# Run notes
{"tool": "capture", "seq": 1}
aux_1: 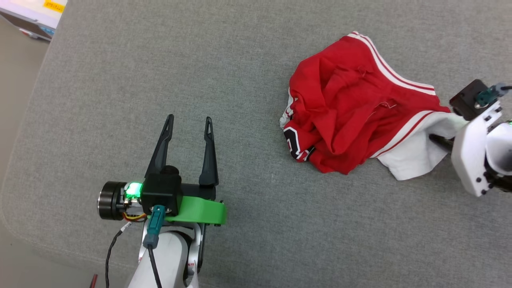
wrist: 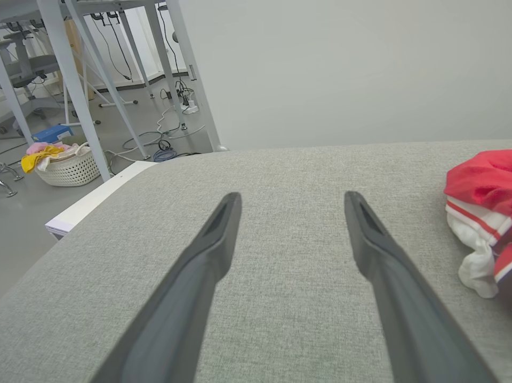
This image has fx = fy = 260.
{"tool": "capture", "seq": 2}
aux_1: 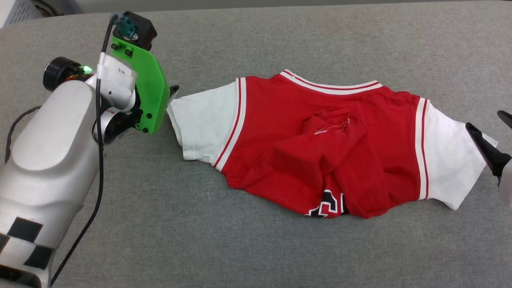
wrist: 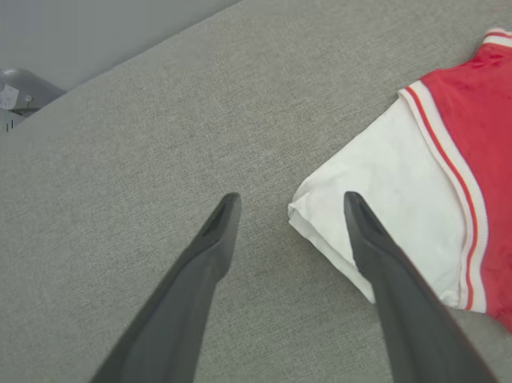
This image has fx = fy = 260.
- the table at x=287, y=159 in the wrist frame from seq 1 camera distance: 36.7 cm.
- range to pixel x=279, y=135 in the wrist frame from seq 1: 65.9 cm.
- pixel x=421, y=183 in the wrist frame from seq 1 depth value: 25.9 cm.
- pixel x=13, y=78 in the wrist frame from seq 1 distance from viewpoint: 197.8 cm.
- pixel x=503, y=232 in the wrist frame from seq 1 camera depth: 13.9 cm.
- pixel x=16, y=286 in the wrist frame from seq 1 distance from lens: 28.9 cm.
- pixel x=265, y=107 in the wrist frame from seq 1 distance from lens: 62.2 cm.
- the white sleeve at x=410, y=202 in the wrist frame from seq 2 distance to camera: 16.8 cm.
